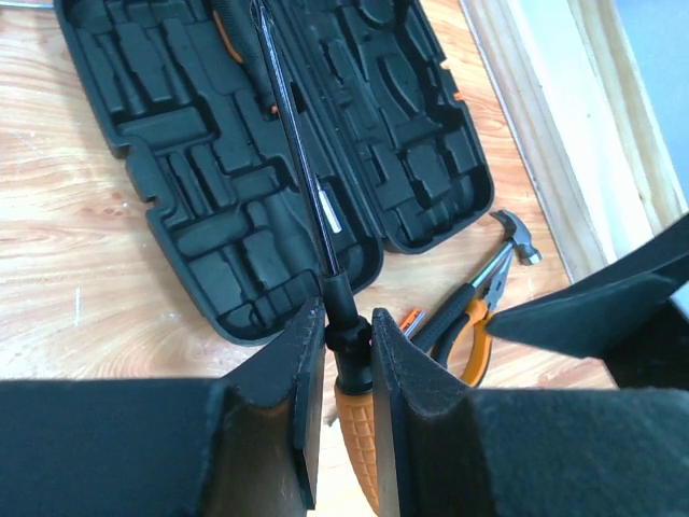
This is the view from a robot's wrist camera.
What's the camera's distance to point (186, 358)? Roughly is fine.
=> It's roughly 277 millimeters from the lens.
What's the camera's distance to point (242, 128)? Roughly is fine.
=> It's roughly 293 millimeters from the lens.
What's the camera's distance to point (155, 307)? Roughly is fine.
=> It's roughly 271 millimeters from the lens.
What's the camera's distance to point (548, 152)? Roughly is fine.
=> It's roughly 461 millimeters from the lens.
